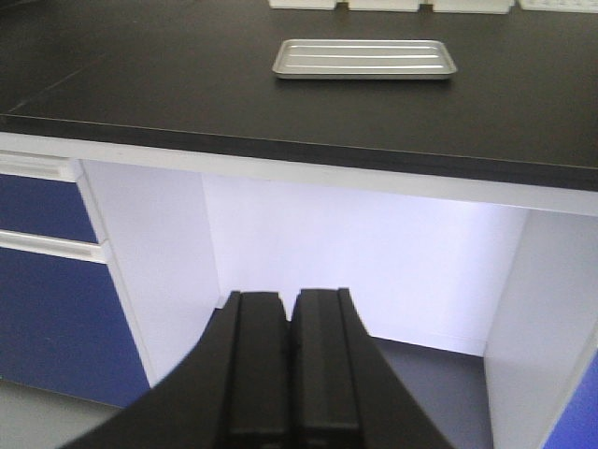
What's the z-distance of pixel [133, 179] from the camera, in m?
around 0.746m
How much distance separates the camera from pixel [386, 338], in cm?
around 121.0cm
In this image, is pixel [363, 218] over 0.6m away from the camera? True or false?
true
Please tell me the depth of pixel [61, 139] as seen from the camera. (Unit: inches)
around 22.3in
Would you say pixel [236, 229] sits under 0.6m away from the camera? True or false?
false
